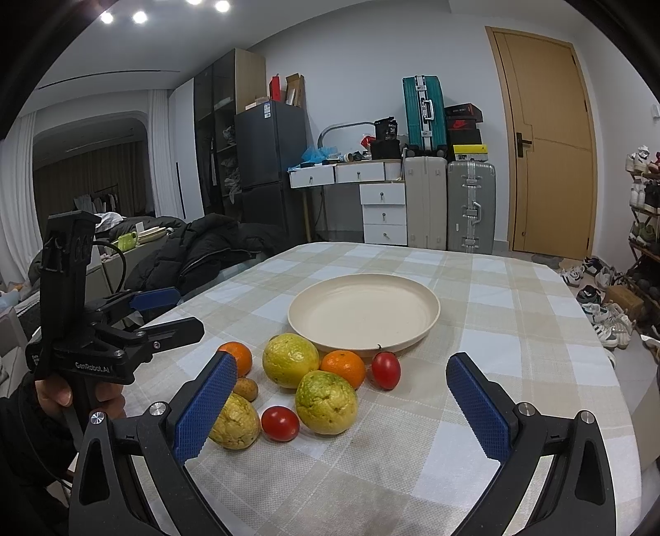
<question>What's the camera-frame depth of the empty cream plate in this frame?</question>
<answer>Estimated at 37.9 cm.</answer>
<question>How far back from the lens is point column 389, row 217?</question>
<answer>Maybe 221.9 cm.</answer>
